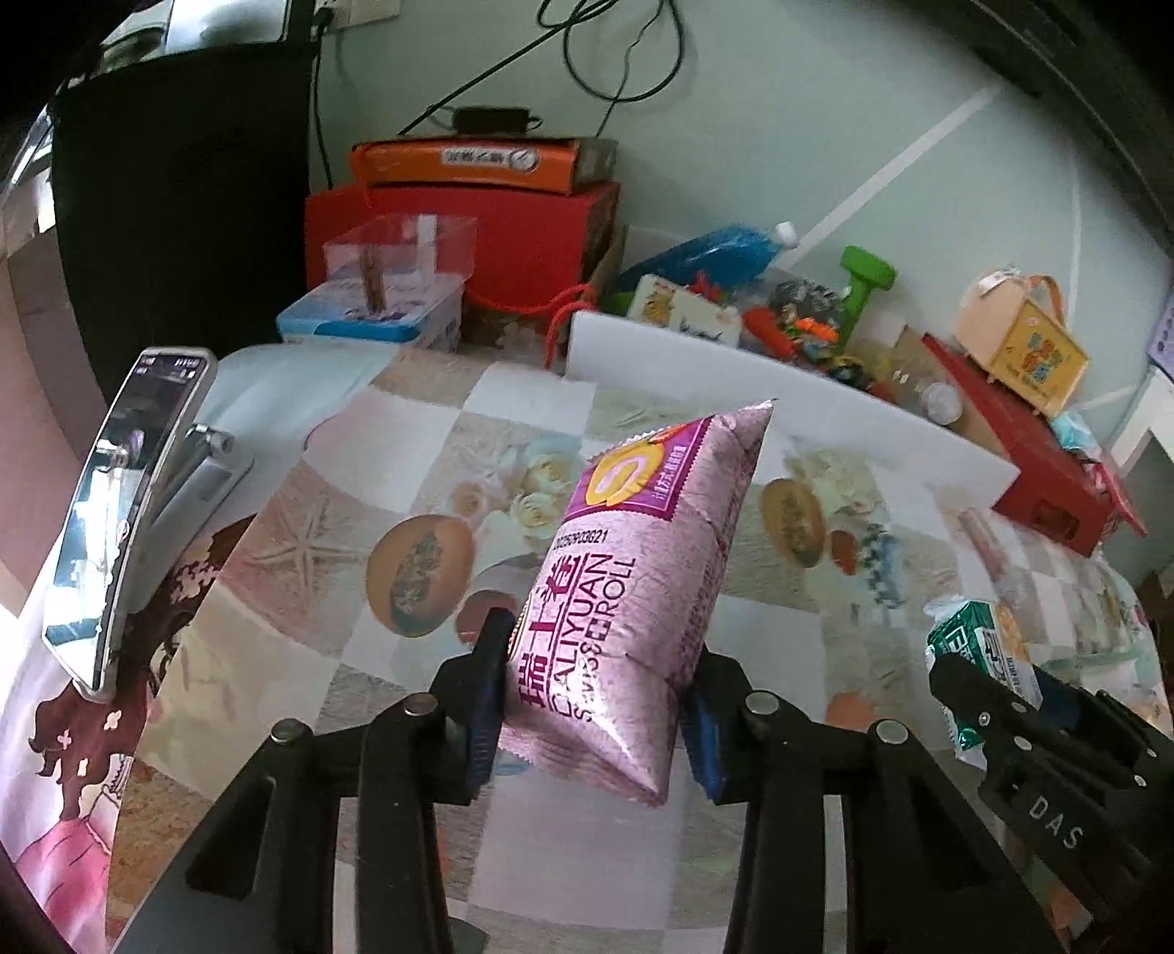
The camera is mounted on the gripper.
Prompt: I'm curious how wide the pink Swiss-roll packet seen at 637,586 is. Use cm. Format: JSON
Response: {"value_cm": 3.9}

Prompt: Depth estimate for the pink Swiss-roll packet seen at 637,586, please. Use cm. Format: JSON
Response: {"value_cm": 8.7}

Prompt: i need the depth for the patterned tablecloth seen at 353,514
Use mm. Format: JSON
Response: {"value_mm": 173}

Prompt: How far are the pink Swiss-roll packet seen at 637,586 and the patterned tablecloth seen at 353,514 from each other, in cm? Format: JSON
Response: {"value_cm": 13.8}

